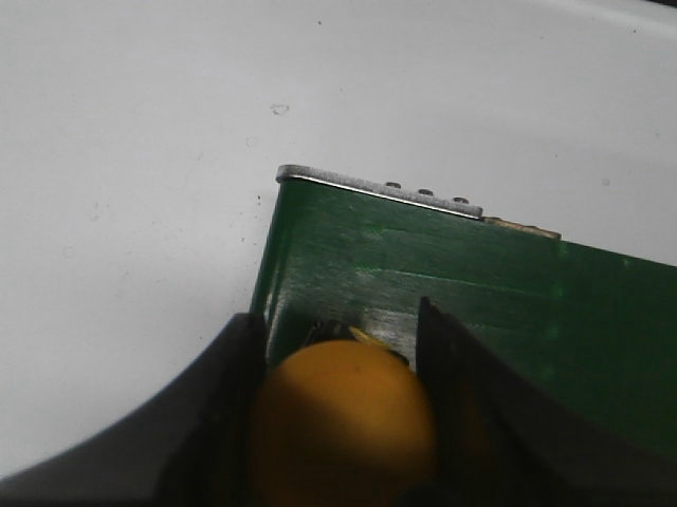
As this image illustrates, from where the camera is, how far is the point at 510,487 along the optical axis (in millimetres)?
64

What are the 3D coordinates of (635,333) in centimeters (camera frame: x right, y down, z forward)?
(11.3, 3.9, 20.1)

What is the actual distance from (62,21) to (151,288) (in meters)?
0.150

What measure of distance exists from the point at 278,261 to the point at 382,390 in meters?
0.104

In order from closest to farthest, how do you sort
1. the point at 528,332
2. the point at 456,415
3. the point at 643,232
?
the point at 456,415
the point at 528,332
the point at 643,232

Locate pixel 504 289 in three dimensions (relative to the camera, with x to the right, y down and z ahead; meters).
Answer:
(0.063, 0.022, 0.200)

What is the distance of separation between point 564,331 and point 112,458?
178 mm

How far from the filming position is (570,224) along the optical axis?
0.924 ft

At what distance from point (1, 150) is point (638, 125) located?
1.109 feet

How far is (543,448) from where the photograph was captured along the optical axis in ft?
0.205

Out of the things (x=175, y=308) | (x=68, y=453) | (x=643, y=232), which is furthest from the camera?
(x=643, y=232)

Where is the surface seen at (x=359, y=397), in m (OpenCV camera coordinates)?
(0.004, 0.031, 0.097)

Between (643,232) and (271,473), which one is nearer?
(271,473)

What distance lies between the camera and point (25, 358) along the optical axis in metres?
0.245

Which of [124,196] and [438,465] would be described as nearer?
[438,465]

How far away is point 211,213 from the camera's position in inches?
10.44

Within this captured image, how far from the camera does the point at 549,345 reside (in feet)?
0.650

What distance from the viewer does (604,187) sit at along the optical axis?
0.287m

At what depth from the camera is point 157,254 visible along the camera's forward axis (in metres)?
0.259

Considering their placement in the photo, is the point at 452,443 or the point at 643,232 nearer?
the point at 452,443

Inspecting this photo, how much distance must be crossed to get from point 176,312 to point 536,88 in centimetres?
22.8

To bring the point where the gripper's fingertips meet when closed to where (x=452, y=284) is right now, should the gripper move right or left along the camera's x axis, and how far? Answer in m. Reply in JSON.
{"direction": "right", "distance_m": 0.043}

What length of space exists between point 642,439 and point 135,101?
10.72 inches

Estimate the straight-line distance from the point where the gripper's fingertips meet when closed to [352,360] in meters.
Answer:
0.016

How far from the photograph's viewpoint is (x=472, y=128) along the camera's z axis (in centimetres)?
28.7

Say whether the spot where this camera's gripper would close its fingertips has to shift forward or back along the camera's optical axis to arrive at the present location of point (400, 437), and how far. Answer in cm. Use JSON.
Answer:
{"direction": "back", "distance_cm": 2.1}

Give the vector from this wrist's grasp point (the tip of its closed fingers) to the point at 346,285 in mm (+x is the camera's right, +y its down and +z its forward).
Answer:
(3, -13, 80)
